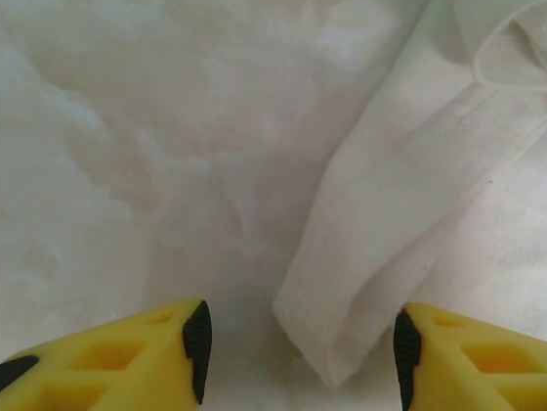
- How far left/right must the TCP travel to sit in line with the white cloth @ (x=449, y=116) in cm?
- 4.1 cm to the right
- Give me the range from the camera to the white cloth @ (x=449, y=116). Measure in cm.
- roughly 10.8 cm
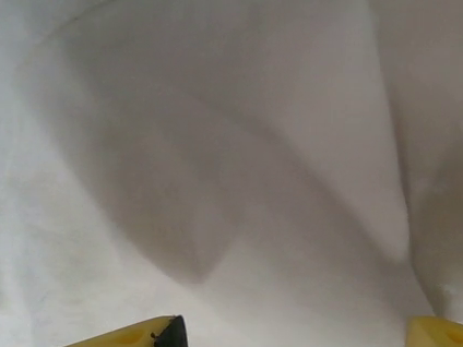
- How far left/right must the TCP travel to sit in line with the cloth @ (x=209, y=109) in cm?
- 2.1 cm to the left
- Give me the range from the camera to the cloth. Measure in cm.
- roughly 10.3 cm
